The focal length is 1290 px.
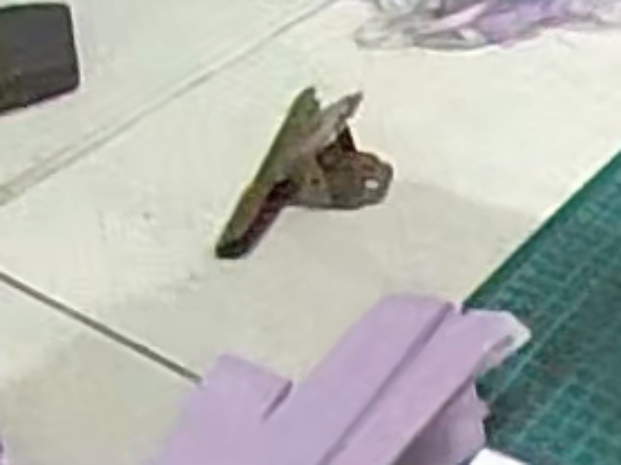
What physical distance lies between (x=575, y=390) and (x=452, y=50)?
0.898ft

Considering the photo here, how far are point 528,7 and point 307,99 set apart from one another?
0.155 m

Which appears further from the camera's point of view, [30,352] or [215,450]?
[30,352]

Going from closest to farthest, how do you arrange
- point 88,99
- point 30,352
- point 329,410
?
point 329,410
point 30,352
point 88,99

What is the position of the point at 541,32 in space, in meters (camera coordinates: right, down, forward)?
(0.134, -0.116, 0.742)

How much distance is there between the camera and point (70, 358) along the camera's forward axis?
1.792 ft

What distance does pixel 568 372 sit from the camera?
51.9cm

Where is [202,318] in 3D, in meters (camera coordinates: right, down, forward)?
(-0.046, 0.036, 0.554)

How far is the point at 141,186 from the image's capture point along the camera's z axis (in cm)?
63.3

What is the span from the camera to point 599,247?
23.04 inches

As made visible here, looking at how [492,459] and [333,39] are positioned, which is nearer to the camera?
[492,459]

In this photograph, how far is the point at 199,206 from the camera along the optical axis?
619 mm

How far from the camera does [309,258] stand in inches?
22.79

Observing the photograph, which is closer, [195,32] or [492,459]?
[492,459]

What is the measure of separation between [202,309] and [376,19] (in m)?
0.264

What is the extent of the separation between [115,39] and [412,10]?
0.564 feet

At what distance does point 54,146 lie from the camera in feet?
2.194

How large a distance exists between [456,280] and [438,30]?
0.212m

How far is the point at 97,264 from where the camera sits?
585mm

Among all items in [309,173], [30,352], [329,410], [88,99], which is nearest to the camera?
[329,410]

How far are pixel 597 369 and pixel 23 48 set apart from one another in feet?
1.222

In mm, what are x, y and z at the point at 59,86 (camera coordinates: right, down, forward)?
(-137, -80, 710)

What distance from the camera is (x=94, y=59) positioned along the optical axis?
2.372 feet
